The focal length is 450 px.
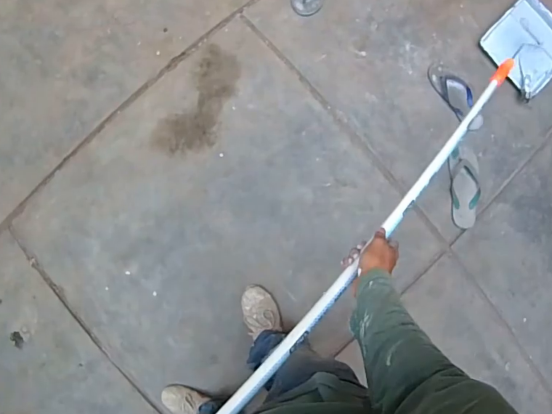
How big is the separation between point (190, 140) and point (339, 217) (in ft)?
1.644

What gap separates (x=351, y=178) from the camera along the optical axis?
52.07 inches

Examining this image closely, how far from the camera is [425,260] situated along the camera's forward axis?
130.5 centimetres

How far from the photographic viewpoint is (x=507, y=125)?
132.4 cm

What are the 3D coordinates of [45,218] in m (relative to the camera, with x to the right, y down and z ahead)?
(-0.726, 0.031, 1.284)

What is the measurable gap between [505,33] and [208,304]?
1.344 meters

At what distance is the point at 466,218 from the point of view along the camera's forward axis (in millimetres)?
1310

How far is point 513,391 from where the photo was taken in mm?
1309

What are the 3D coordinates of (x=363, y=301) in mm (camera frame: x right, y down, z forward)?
(120, 129, 599)

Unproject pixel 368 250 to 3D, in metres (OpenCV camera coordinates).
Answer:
(0.138, 0.065, 0.661)

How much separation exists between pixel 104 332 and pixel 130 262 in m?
0.239

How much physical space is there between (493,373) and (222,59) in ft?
4.435

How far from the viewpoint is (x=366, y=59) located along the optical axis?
4.422ft

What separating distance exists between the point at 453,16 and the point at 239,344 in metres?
1.291

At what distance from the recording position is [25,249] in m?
1.271

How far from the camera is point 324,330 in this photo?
52.54 inches

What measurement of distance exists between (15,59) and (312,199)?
1127 mm

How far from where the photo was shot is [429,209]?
4.309 ft
